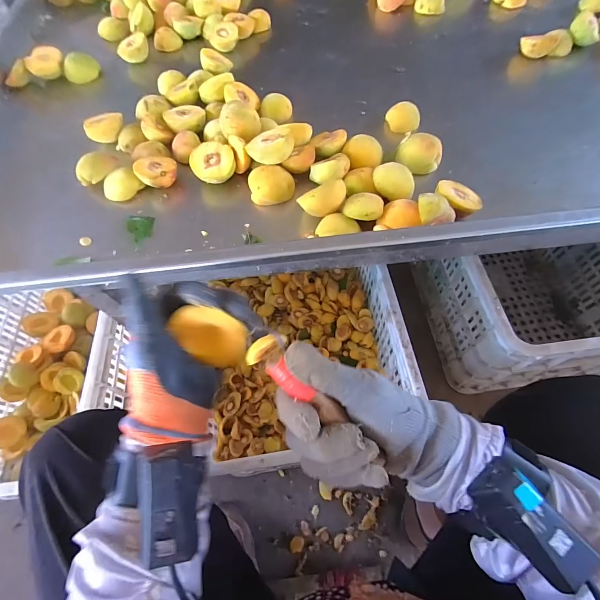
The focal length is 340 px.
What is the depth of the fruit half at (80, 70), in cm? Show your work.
Endpoints: (62, 68), (101, 68)
Real size: about 7.6 cm
Size in the image = 101 - 62 = 39 px
Distance = focal length * real size / size in the image = 340 * 7.6 / 39 = 66.3 cm
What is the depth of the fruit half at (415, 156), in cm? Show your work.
Endpoints: (395, 154), (442, 154)
Real size: about 6.8 cm
Size in the image = 442 - 395 = 47 px
Distance = focal length * real size / size in the image = 340 * 6.8 / 47 = 49.2 cm
